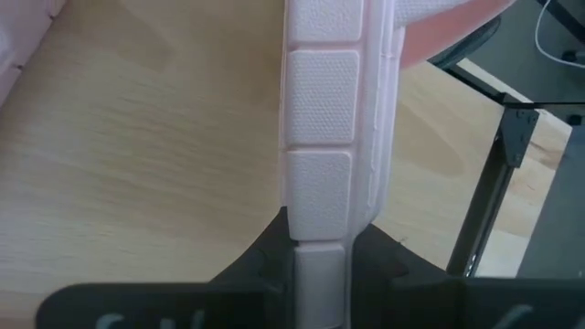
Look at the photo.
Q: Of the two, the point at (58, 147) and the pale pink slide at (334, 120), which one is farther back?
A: The point at (58, 147)
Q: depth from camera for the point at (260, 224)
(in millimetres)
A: Roughly 187 millimetres
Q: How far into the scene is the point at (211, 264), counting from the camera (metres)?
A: Roughly 0.180 metres
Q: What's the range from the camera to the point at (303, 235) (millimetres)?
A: Roughly 80 millimetres
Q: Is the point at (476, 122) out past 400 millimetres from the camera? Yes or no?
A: No
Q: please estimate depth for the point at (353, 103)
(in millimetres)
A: Roughly 76 millimetres
